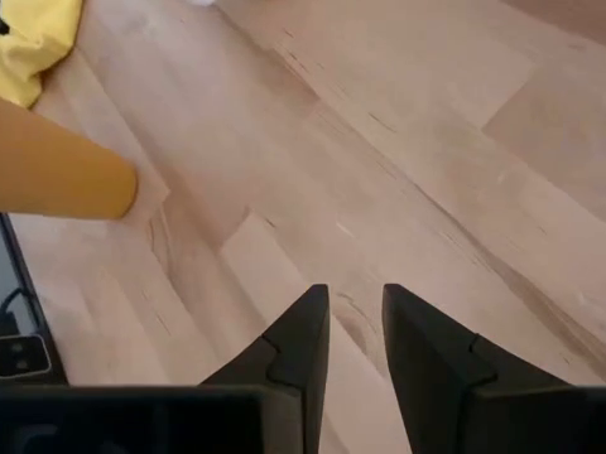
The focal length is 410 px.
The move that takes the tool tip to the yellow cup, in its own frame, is 21.9 cm left, 0.1 cm up and 17.4 cm forward.
